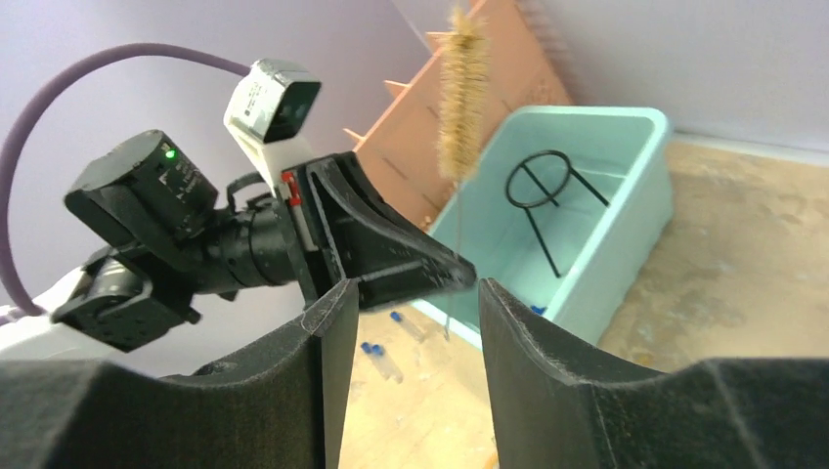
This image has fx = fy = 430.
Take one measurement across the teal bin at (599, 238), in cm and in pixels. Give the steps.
Real span: about 22.8 cm
Edges: (487, 145), (653, 245)
Apparent span = sqrt((653 - 487)^2 + (245 - 145)^2) = 194 px
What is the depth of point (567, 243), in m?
0.568
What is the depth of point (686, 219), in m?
0.486
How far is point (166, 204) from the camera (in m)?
0.255
